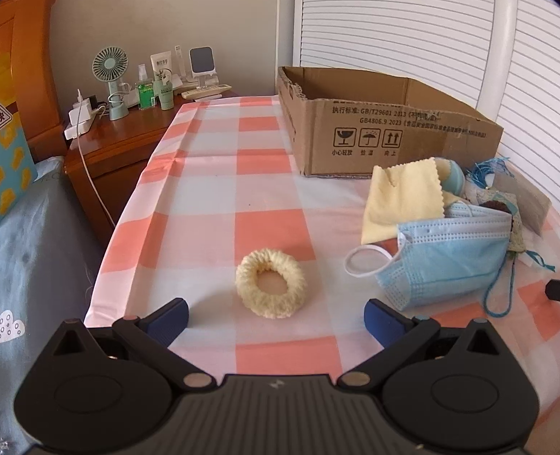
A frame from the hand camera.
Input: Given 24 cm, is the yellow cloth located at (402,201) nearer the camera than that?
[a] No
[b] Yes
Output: [b]
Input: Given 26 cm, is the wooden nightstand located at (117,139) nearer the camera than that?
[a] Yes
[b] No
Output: [b]
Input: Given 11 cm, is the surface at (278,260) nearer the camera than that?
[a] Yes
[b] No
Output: [b]
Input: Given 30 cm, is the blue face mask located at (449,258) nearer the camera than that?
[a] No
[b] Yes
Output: [b]
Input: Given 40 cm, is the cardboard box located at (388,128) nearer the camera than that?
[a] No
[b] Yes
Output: [b]
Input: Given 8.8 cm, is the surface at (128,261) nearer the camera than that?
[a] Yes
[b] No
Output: [b]
